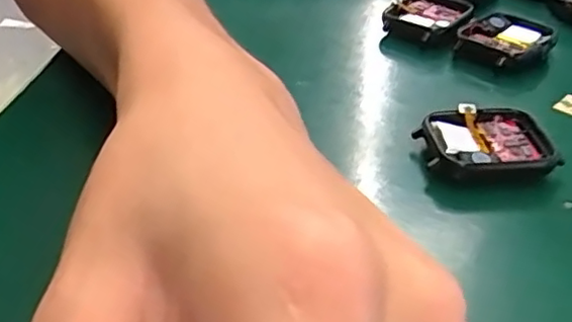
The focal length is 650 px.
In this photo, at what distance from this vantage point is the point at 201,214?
11.1cm

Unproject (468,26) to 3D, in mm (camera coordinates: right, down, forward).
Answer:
(89, -66, 320)

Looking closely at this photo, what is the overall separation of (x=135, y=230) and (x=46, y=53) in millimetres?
1892

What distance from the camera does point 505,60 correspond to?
0.300 meters

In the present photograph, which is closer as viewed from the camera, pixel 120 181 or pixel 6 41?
pixel 120 181

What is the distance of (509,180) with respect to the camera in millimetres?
232

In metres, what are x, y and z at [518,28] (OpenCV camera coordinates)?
(0.115, -0.065, 0.324)

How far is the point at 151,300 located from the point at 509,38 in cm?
25.9

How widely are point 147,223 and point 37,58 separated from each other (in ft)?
6.183

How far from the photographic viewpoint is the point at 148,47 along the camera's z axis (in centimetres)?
18.4

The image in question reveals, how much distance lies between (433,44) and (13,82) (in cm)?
173.4

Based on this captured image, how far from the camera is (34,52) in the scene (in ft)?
6.053

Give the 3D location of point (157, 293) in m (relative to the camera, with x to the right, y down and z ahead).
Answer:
(-0.023, 0.024, 0.116)

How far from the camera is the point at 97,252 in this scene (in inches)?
4.85

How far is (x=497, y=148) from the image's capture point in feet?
0.795

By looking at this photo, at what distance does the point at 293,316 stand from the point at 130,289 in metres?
0.040

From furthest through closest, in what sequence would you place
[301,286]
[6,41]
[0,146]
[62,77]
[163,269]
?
[6,41], [62,77], [0,146], [163,269], [301,286]

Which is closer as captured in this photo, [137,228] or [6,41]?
[137,228]

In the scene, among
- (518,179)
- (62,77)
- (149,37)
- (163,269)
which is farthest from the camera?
(62,77)

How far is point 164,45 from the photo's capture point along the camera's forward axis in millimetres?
182

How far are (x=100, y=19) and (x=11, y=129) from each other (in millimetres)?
83

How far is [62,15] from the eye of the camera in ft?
0.846

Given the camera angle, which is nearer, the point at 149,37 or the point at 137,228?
the point at 137,228
